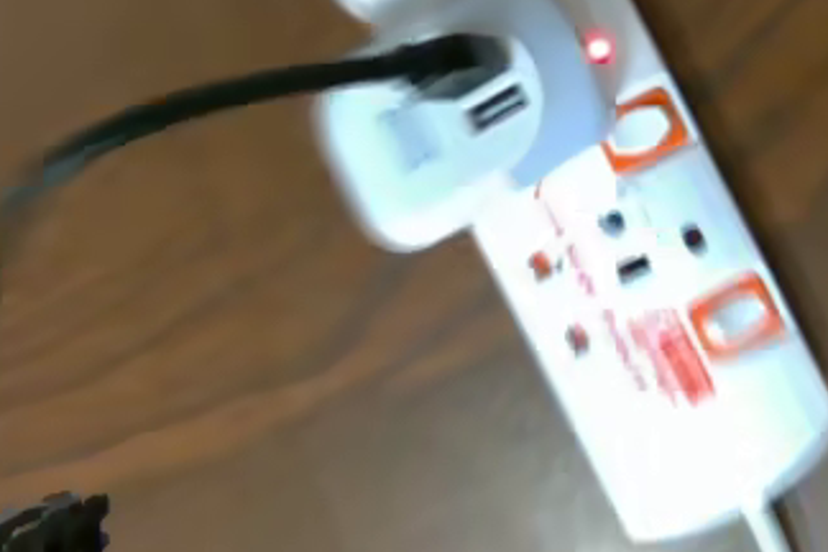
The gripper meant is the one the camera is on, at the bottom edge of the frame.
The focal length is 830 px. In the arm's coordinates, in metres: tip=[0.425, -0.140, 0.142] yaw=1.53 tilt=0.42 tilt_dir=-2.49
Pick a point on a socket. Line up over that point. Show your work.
Socket: pixel (660, 300)
Where the gripper would land: (623, 316)
Error right in the image ~ 0.010 m
Error up in the image ~ 0.005 m
Image right, in the arm's axes = (cos(yaw), sin(yaw)) = (cos(1.53), sin(1.53)) = (0.041, 0.999)
Image up, in the arm's axes = (-sin(yaw), cos(yaw)) = (-0.999, 0.041)
Move = error right * image right + error up * image up = 0.010 * (0.041, 0.999) + 0.005 * (-0.999, 0.041) = (-0.005, 0.010) m
Goal = tip + move = (0.425, -0.140) + (-0.005, 0.010) = (0.420, -0.130) m
Distance to move = sqrt((-0.005)**2 + 0.010**2) = 0.011 m
Lined up already (within 0.02 m)? 0.011 < 0.02, so yes
